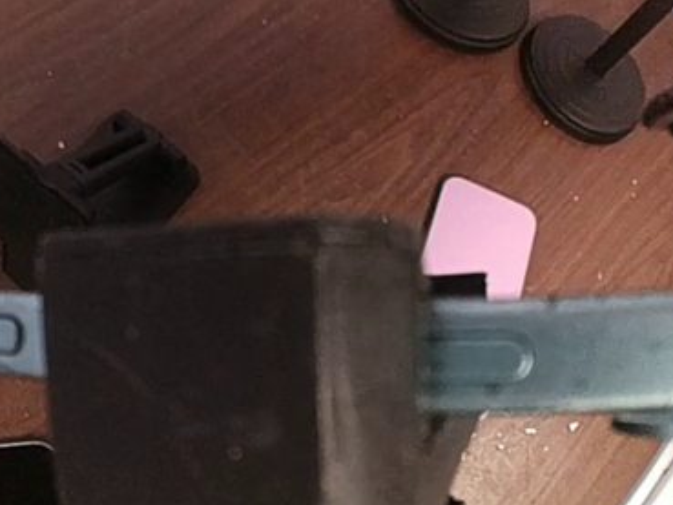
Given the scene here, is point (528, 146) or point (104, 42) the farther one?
point (528, 146)

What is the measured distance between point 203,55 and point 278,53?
50 millimetres

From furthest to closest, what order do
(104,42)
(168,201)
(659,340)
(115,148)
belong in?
1. (104,42)
2. (168,201)
3. (115,148)
4. (659,340)

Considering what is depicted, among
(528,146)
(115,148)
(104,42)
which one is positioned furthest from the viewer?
(528,146)

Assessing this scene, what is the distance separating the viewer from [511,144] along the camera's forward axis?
41.5 centimetres

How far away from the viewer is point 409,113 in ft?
1.321

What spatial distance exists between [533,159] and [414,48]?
0.116 m

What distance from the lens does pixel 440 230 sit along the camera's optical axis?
37.9 centimetres

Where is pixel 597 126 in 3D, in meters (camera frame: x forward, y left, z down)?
(0.418, -0.192, -0.091)

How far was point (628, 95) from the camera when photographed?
1.423 ft

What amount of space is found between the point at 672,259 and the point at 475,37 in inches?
8.84

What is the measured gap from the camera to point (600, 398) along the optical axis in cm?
3.8

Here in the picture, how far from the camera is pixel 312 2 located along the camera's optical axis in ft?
1.351

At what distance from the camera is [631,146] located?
44.1 centimetres

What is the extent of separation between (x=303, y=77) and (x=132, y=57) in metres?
0.114

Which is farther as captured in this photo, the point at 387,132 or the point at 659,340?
the point at 387,132

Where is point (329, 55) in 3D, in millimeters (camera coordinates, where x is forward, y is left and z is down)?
(402, 5, -133)

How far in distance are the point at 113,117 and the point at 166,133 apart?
0.038 m

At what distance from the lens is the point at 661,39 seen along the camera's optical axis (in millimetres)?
488

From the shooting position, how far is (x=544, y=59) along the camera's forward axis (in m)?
0.426

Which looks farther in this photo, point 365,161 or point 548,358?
point 365,161

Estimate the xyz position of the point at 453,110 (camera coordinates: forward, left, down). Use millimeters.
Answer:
(411, -81, -98)
